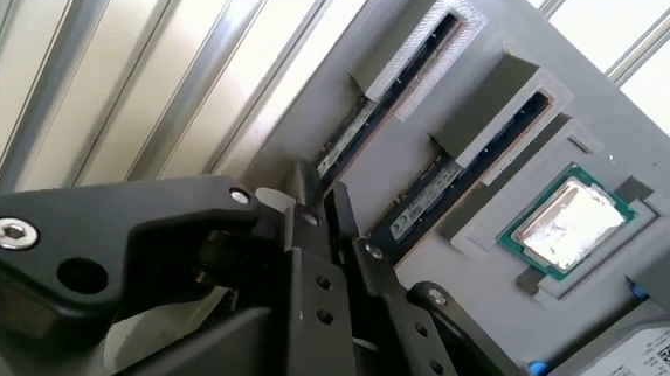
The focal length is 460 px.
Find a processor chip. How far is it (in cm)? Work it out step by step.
Pixel: (572, 218)
Edges: (530, 263), (603, 189)
Span in the image = √((603 − 530)² + (263 − 189)²) = 104 px
Physical span ≈ 3.6 cm
Distance from the camera = focal length × physical span / span in the image = 460 × 3.6 / 104 = 15.9 cm
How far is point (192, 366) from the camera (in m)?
0.067
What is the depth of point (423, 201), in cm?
15.7
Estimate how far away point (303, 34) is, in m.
0.147
